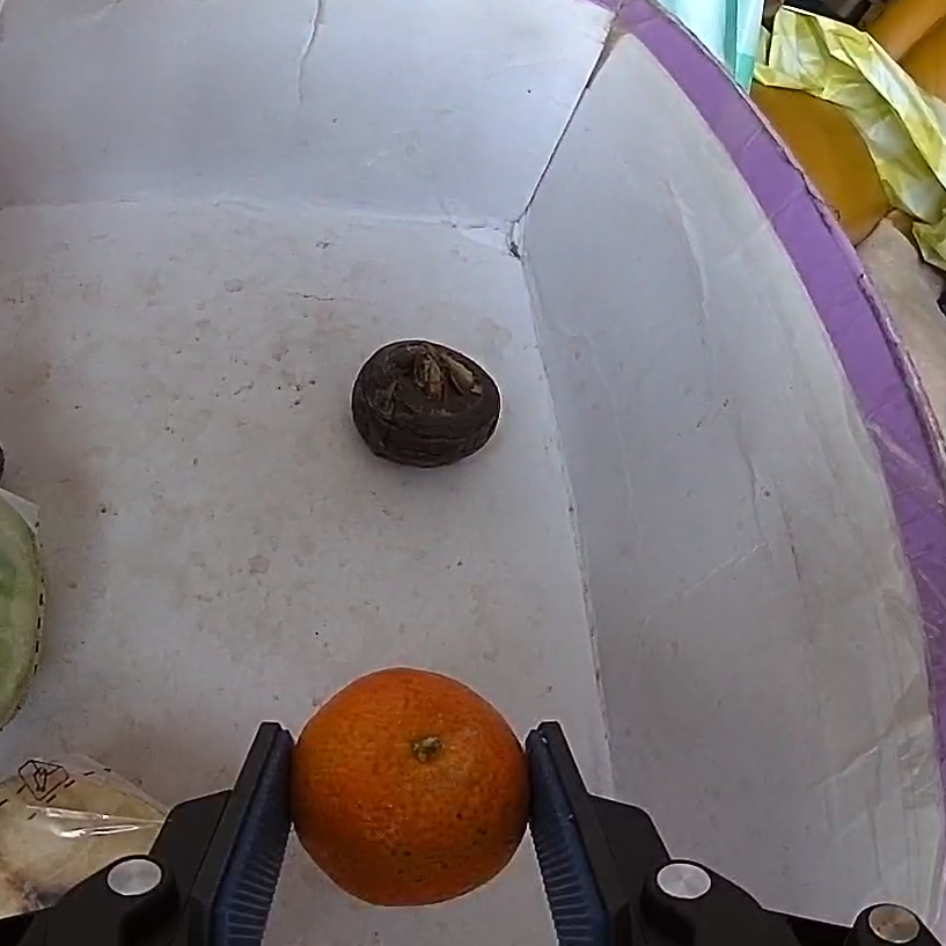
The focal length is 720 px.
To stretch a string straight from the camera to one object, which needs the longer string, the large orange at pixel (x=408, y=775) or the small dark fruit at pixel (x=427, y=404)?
the small dark fruit
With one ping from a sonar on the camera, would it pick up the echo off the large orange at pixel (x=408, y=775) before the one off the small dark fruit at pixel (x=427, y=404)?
yes
